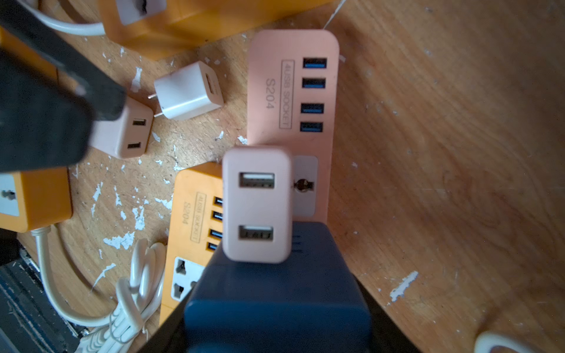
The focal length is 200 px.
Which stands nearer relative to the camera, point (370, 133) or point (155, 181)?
point (370, 133)

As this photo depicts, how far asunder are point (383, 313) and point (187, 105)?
0.474 feet

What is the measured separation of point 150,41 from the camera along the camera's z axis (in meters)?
0.133

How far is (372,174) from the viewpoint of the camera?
0.450ft

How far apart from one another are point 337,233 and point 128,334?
0.192 metres

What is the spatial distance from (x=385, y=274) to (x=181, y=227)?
14.9 centimetres

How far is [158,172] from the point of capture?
0.171 meters

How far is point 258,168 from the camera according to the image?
68mm

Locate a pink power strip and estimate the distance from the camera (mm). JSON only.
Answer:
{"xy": [290, 91], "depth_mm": 105}

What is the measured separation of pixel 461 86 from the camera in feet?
0.393

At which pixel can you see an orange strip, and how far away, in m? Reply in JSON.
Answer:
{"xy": [195, 220], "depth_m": 0.130}

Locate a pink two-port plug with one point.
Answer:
(257, 204)

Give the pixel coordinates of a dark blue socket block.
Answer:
[274, 293]

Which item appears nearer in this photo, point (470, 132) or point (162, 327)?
point (162, 327)

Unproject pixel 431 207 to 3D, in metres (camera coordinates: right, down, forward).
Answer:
(0.104, 0.022, 0.133)

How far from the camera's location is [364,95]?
5.15 inches

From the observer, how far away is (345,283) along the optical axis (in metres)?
0.066

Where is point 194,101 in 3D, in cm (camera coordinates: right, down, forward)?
(-5.3, -4.3, 12.8)

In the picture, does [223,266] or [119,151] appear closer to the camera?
[223,266]

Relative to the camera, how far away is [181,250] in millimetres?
135

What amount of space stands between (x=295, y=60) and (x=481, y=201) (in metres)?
0.144

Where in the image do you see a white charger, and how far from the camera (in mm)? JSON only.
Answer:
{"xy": [187, 91], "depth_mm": 128}
